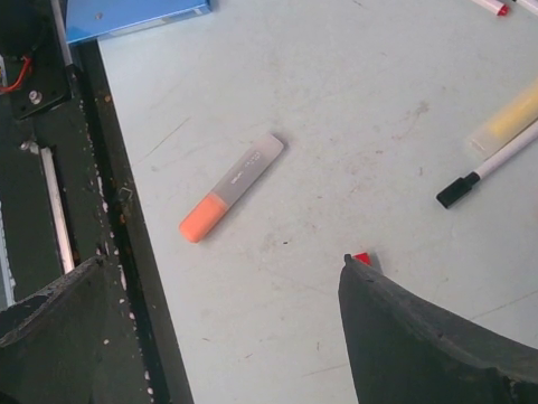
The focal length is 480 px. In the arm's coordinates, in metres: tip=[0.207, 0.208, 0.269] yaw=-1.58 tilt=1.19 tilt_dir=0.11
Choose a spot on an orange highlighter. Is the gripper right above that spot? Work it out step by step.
Orange highlighter: at (265, 150)
Going straight down, the gripper lands at: (318, 320)
Gap right in the picture ≈ -0.037 m
Gap up in the picture ≈ 0.147 m
Picture right, in the arm's axes = (cos(yaw), sin(yaw)) = (cos(-1.58), sin(-1.58)) = (-0.009, -1.000)
Picture up, in the arm's axes = (-sin(yaw), cos(yaw)) = (1.000, -0.009)
Move = gap right × picture right + gap up × picture up = -0.037 × (-0.009, -1.000) + 0.147 × (1.000, -0.009) = (0.147, 0.036) m
Target = tip + move = (0.207, 0.208) + (0.147, 0.036) = (0.354, 0.244) m
Distance to move = √(0.147² + 0.036²) = 0.151 m
Lined up (within 0.02 m)? 0.151 ≥ 0.02, so no
